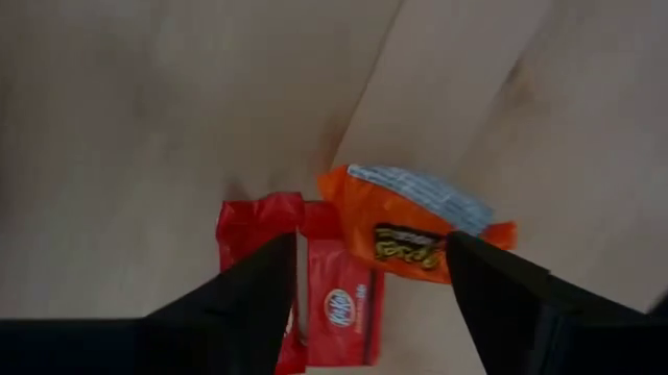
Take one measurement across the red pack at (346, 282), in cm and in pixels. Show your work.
Real size ≈ 2.6 cm
Edge pixels: (308, 285), (383, 281)
Size in pixels = √((383 − 308)² + (285 − 281)²) = 75 px
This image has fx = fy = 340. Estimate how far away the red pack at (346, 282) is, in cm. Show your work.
Distance = focal length × real size / size in pixels = 340 × 2.6 / 75 = 11.8 cm
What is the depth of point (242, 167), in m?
0.122
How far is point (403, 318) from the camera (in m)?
0.161
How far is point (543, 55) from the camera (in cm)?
12.2
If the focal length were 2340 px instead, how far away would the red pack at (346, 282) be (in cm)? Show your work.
Distance = focal length × real size / size in pixels = 2340 × 2.6 / 75 = 81.1 cm
